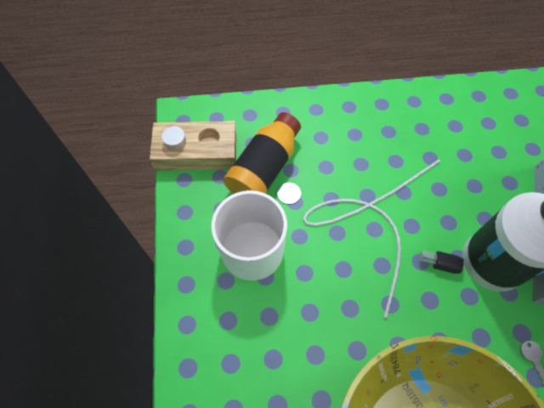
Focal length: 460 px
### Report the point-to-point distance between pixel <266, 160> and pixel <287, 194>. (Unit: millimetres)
51 mm

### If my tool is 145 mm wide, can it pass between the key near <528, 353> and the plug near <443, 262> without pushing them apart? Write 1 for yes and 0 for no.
0

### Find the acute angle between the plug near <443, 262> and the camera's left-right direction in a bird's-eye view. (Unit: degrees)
15°

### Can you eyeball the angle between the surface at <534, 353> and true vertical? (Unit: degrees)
90°

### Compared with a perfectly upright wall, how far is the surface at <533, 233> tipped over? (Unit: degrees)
36°

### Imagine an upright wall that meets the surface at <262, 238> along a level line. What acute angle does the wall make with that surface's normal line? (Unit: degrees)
0°

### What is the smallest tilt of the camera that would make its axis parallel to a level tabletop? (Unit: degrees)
65°

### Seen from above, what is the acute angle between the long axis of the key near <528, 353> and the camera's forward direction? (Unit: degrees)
3°

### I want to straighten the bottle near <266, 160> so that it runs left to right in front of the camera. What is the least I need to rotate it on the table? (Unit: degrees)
59°

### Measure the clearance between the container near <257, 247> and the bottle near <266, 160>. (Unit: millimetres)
14 mm

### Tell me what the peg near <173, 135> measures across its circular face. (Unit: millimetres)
24 mm

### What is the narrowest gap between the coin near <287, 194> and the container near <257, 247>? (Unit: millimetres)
32 mm

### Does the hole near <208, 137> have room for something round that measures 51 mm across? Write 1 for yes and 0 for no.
0

